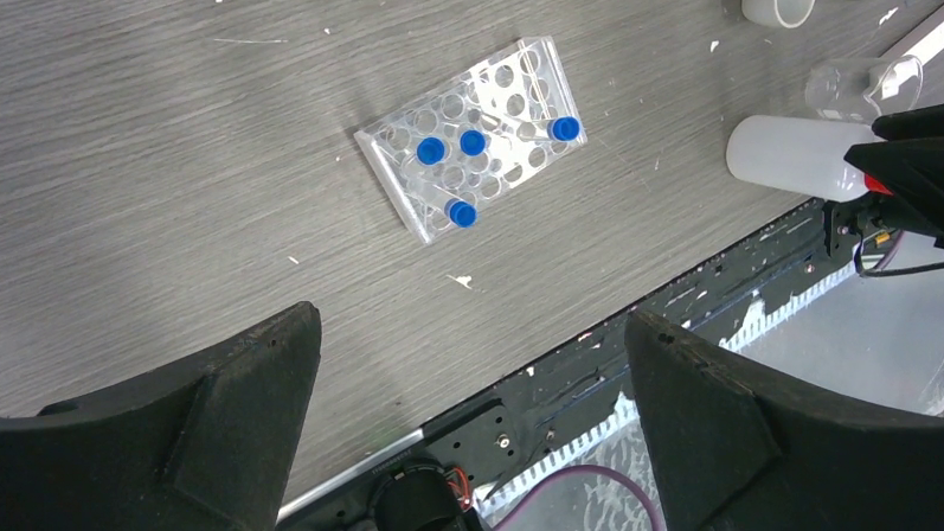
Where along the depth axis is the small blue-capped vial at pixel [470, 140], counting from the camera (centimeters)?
26.3 cm
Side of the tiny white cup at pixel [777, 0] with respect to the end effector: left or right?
right
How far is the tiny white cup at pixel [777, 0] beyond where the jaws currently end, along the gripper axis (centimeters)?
31.8 cm
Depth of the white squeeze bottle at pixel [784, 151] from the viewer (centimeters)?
41.2 cm
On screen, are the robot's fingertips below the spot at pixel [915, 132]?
yes
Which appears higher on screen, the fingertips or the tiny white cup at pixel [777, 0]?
the tiny white cup at pixel [777, 0]
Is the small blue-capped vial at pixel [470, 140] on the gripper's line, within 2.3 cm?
no
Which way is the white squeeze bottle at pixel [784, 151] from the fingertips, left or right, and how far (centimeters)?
right by 25.0 cm
